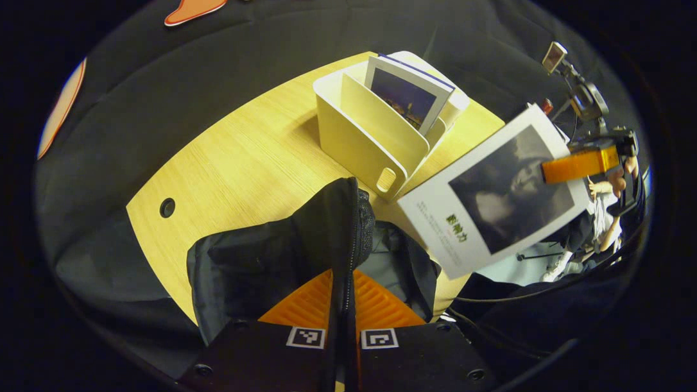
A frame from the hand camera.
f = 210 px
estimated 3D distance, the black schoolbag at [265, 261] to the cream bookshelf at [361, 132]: 11.6 inches
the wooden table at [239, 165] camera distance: 17.6 inches
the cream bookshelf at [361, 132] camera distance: 12.6 inches
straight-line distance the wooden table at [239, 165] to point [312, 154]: 7.4 inches
